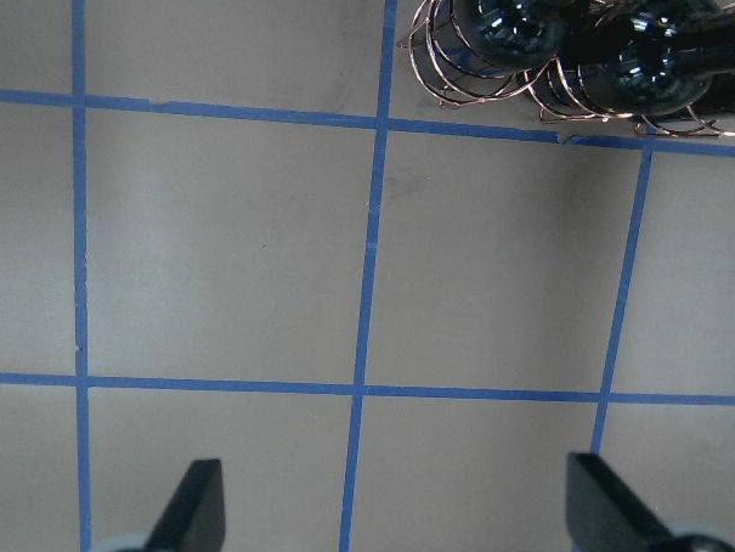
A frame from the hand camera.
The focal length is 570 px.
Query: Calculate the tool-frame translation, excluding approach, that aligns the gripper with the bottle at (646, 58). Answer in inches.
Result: right: 6 in, up: 6 in
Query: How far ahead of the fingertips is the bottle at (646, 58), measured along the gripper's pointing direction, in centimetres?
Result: 17 cm
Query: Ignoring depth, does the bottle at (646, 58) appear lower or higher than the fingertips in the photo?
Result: higher
